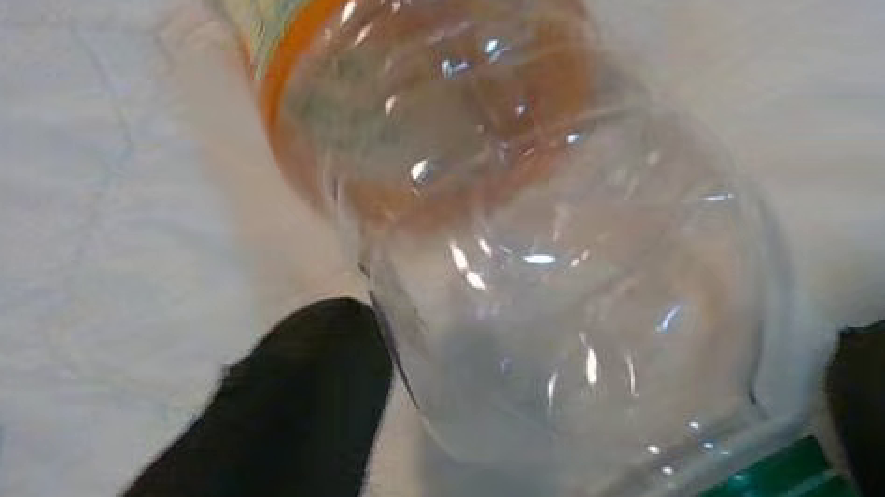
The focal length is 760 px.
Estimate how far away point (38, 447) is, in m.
0.13
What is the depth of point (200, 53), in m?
0.15
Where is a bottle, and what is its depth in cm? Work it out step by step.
Location: (568, 253)
Opposite edges: (378, 306), (694, 128)
Size in the image = sqrt((694 - 378)^2 + (306 - 128)^2) = 363 px
Physical size ≈ 4.9 cm
Distance = focal length * physical size / size in the image = 760 * 4.9 / 363 = 10.3 cm
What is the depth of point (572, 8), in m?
0.11
